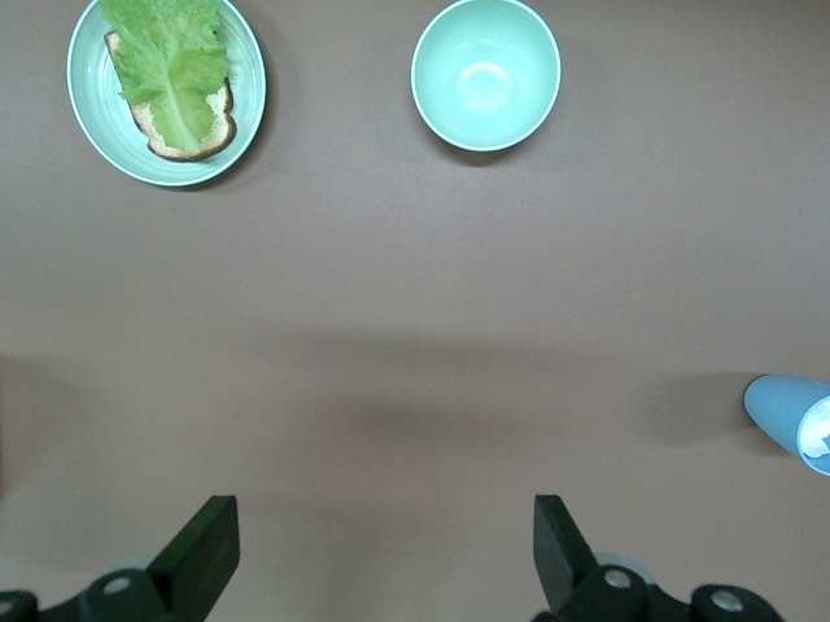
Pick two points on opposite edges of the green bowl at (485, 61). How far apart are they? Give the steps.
Physical size ~ 13.5 cm
Edges: (411, 75), (559, 75)
Size in pixels = 559 - 411 = 148 px
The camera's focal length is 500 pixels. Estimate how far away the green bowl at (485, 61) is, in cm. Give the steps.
Distance from the camera = focal length * physical size / size in pixels = 500 * 13.5 / 148 = 45.6 cm
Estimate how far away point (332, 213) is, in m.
0.530
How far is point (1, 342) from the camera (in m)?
0.568
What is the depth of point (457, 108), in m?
0.498
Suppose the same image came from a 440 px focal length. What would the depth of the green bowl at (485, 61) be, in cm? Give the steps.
Distance from the camera = focal length * physical size / size in pixels = 440 * 13.5 / 148 = 40.1 cm
